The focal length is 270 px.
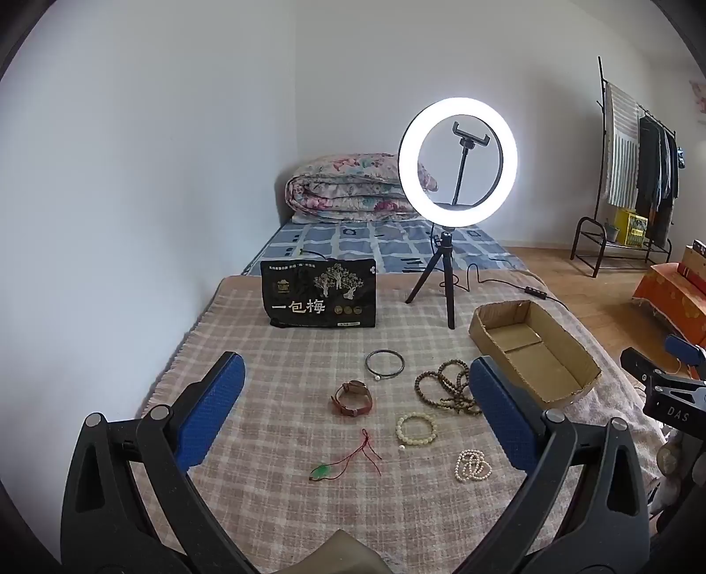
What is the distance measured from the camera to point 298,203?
1252 mm

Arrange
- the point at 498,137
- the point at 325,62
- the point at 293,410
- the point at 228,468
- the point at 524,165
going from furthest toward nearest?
the point at 524,165
the point at 325,62
the point at 498,137
the point at 293,410
the point at 228,468

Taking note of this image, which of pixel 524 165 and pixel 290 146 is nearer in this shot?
pixel 290 146

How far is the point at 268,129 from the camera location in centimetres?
104.3

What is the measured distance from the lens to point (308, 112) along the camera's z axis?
58.44 inches

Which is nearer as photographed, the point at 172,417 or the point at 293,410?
the point at 172,417

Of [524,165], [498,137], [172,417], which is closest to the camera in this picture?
[172,417]

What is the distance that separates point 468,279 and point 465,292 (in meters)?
0.080

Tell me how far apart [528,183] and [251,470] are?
221.8 cm

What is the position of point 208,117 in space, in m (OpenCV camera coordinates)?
(-0.391, -0.435, 0.562)

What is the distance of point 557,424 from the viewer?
5.6 cm

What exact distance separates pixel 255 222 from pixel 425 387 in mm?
866

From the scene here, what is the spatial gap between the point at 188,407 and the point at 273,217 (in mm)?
1236

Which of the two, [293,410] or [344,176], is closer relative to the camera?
[293,410]

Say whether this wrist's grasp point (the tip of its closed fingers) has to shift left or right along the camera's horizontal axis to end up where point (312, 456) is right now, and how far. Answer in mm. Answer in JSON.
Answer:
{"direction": "left", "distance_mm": 56}

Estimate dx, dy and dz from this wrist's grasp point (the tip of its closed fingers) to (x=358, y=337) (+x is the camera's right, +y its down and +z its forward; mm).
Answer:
(9, 85, 410)

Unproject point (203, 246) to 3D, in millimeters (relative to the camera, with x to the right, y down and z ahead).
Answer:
(-387, -83, 621)

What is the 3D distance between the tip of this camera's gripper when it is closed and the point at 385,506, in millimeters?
268

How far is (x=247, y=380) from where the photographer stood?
43.0 cm

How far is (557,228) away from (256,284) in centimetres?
228.4

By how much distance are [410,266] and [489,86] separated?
154.2cm

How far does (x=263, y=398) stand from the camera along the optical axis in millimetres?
396

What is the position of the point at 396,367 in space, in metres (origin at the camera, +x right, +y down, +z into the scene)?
(0.077, 0.158, 0.464)

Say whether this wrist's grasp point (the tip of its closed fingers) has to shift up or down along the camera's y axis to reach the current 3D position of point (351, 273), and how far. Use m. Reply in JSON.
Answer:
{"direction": "up", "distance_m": 0.046}

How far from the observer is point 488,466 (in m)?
0.270

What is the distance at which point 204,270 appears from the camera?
0.633 m

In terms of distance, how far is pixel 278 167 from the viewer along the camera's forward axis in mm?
1231
